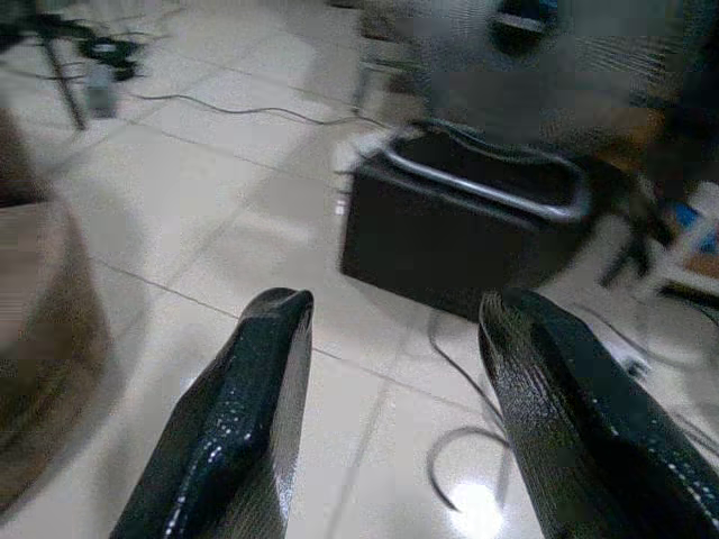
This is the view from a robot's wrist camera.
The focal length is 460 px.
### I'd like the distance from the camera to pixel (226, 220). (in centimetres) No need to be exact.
That's 117 centimetres.

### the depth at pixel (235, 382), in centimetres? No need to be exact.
About 6 centimetres.

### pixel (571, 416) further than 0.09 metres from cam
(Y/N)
N

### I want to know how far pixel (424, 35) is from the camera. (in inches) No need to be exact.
I'd say 31 inches.

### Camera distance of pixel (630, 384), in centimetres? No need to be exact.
6 centimetres from the camera.

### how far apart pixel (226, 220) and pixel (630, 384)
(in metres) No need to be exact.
About 1.17 metres apart.

